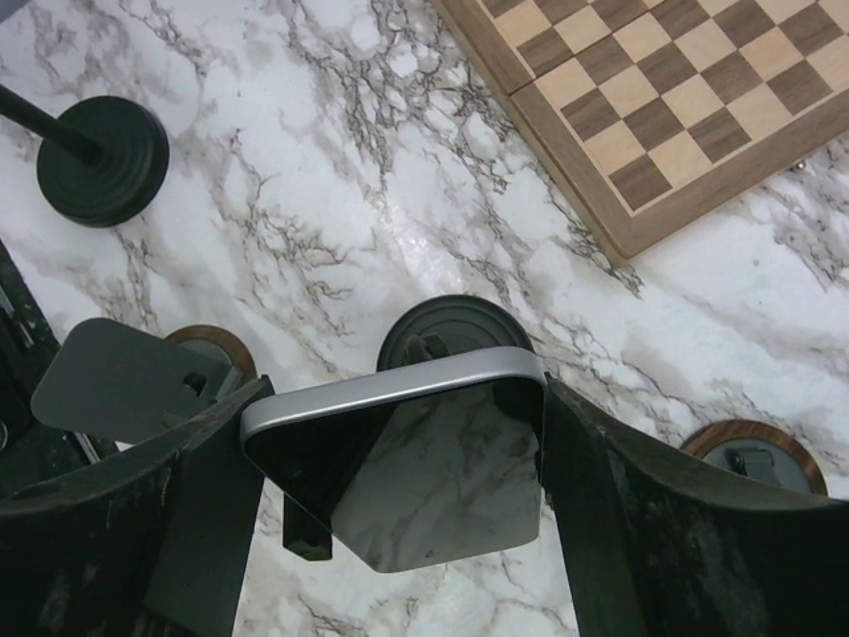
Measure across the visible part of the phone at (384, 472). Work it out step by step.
True size ≈ 6.7 cm
Edges: (288, 494), (540, 439)
Size in the image = sqrt((540 - 288)^2 + (494 - 439)^2) = 258 px
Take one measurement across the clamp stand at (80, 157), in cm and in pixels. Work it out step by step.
True size ≈ 10.5 cm
Edges: (75, 221), (86, 99)
Size in the image = sqrt((86 - 75)^2 + (221 - 99)^2) = 122 px
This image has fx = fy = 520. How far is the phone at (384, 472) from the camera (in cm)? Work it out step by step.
Depth = focal length * true size / size in the image = 520 * 6.7 / 258 = 13.5 cm
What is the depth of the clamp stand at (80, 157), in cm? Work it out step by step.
Depth = focal length * true size / size in the image = 520 * 10.5 / 122 = 44.8 cm
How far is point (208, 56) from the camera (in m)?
0.442
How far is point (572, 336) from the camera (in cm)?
36.3
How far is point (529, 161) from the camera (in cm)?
38.7
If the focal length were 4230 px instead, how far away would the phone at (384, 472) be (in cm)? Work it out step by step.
Depth = focal length * true size / size in the image = 4230 * 6.7 / 258 = 109.8 cm
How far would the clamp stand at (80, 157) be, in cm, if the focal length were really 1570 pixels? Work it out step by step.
Depth = focal length * true size / size in the image = 1570 * 10.5 / 122 = 135.1 cm
